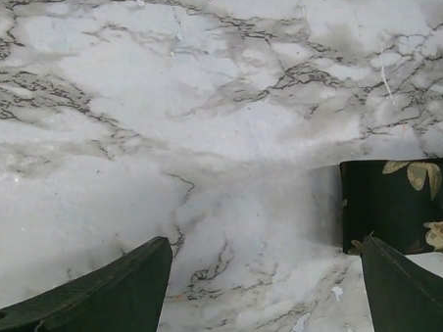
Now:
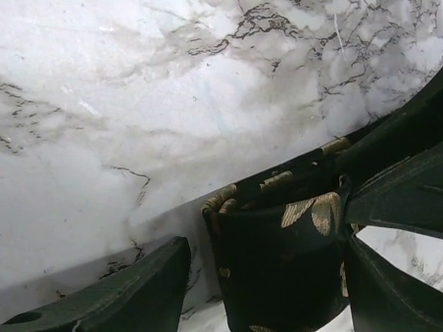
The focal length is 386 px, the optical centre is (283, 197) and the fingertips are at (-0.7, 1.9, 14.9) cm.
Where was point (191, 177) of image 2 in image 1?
[228, 188]
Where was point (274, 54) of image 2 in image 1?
[312, 100]
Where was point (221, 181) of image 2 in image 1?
[253, 194]
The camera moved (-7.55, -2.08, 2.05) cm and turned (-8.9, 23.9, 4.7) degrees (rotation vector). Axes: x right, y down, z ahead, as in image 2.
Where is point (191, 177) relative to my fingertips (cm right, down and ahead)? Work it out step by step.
In image 1: (228, 188)
Lens distortion: small
With the camera's turn undone = (228, 188) rotated by (8.9, -23.9, -4.7) degrees = (35, 133)
Shift in x = 35 − 191 = -156 px
Pixels from centre = 35 − 283 = -248 px
Depth = (focal length × move right − pixels from centre × move ahead) / shift = (386 × (-7.55) − (-248) × 2.05) / (-156) = (-2914.3 − (-508.4)) / (-156) = -2405.9 / (-156) = 15.4 cm
Right of the camera = (x − centre x) × depth / focal length = (191 − 283) × 15.4 / 386 = -3.7 cm
Down from the camera = (y − centre y) × depth / focal length = (177 − 197) × 15.4 / 386 = -0.8 cm
From the fingertips = (right, down, depth) − fingertips = (-3.7, -0.8, 15.4) − (-0.7, 1.9, 14.9) = (-3.0, -2.7, 0.5) cm
Would the fingertips close on that exact spot? no
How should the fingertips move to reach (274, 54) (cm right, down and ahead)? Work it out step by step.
In image 1: (312, 100)
Lens distortion: small
With the camera's turn undone = (312, 100) rotated by (8.9, -23.9, -4.7) degrees = (130, 28)
Shift in x = 130 − 274 = -144 px
Pixels from centre = 130 − 283 = -153 px
Depth = (focal length × move right − pixels from centre × move ahead) / shift = (386 × (-7.55) − (-153) × 2.05) / (-144) = (-2914.3 − (-313.65)) / (-144) = -2600.65 / (-144) = 18.1 cm
Right of the camera = (x − centre x) × depth / focal length = (274 − 283) × 18.1 / 386 = -0.4 cm
Down from the camera = (y − centre y) × depth / focal length = (54 − 197) × 18.1 / 386 = -6.7 cm
From the fingertips = (right, down, depth) − fingertips = (-0.4, -6.7, 18.1) − (-0.7, 1.9, 14.9) = (0.3, -8.6, 3.2) cm
Would the fingertips close on that exact spot? no
